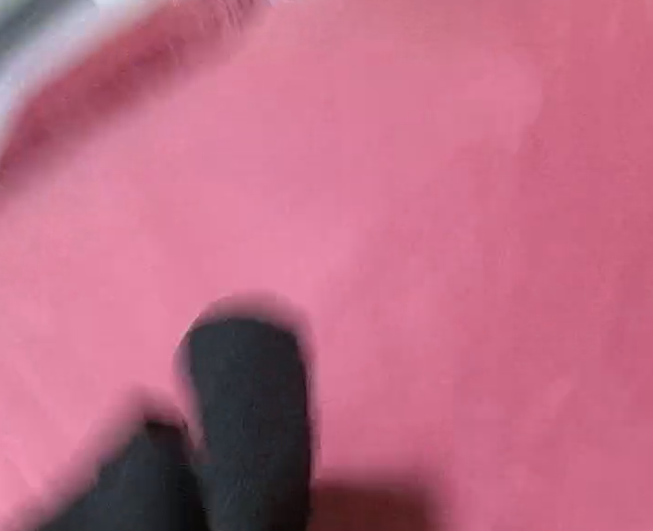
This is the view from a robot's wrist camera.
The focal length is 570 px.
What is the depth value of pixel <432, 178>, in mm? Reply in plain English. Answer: From where the picture was taken, pixel <432, 178> is about 405 mm away.
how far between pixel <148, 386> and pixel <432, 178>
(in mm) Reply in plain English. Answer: The real-world distance between pixel <148, 386> and pixel <432, 178> is approximately 253 mm.
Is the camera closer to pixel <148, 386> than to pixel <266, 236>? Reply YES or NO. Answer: YES.
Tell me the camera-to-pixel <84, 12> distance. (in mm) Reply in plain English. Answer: Looking through the camera, pixel <84, 12> is about 1825 mm away.
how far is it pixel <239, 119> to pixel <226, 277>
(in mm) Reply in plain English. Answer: Measured point to point, pixel <239, 119> and pixel <226, 277> are 302 mm apart.
